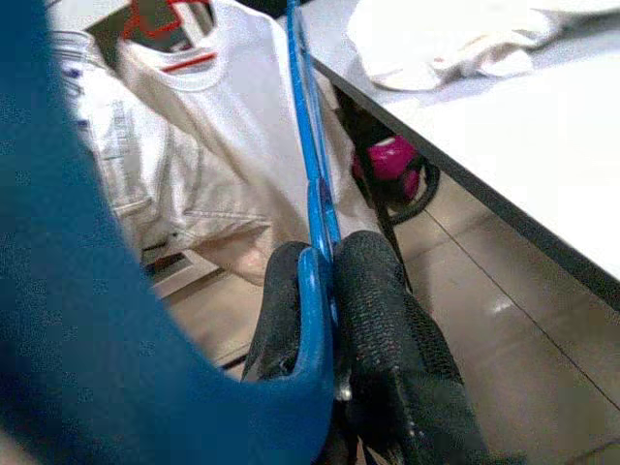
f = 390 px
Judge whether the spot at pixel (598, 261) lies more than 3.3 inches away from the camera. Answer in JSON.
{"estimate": true}
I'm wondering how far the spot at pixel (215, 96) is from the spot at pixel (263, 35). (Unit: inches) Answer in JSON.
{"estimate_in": 3.8}
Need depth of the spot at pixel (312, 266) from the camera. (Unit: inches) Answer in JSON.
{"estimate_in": 2.9}
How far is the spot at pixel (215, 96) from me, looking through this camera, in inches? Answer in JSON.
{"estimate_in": 20.0}
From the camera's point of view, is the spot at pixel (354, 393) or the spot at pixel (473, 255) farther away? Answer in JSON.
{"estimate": "spot at pixel (473, 255)"}
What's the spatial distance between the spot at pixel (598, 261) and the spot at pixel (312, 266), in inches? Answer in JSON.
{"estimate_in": 5.8}
